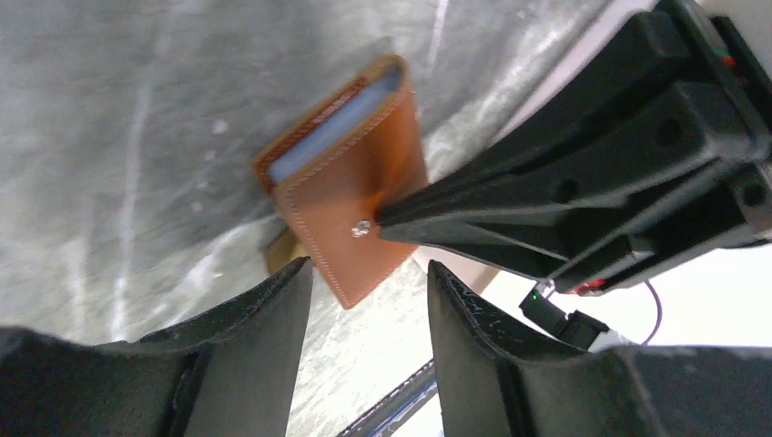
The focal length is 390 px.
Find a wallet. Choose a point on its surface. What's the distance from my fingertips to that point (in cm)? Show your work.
Where the fingertips would meet: pixel (368, 267), depth: about 14.9 cm
Wallet: pixel (341, 166), depth: about 14.4 cm
Ahead = object depth - fingertip depth = 14.4 - 14.9 = -0.5 cm
Right of the fingertips: about -1.0 cm
Down from the fingertips: about -3.7 cm
Distance = sqrt(ahead^2 + right^2 + down^2) = sqrt((-0.5)^2 + (-1.0)^2 + (-3.7)^2) = 3.9 cm
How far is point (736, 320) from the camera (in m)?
0.672
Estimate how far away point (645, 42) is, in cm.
11.1
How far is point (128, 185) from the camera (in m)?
0.116
